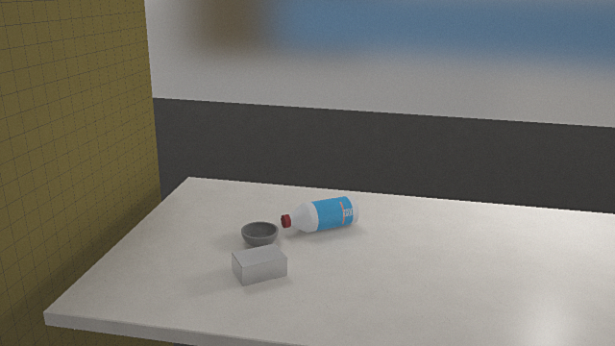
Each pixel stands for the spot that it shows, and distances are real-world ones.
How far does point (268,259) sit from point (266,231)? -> Around 18.0 cm.
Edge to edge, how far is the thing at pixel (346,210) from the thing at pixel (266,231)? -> Around 1.6 cm.
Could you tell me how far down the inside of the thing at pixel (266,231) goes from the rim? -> Around 2.4 cm.
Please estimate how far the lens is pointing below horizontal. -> Around 21°.
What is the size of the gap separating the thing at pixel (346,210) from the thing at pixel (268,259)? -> Around 10.0 cm.
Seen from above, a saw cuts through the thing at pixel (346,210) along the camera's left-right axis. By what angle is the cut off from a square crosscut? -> Around 64°.
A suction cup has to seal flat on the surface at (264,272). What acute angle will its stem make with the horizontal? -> Around 0°.
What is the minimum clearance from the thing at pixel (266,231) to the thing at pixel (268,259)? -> Around 5.3 cm.
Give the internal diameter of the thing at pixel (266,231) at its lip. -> Around 7.2 cm.
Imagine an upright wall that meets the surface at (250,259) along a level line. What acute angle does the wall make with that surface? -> Around 89°.
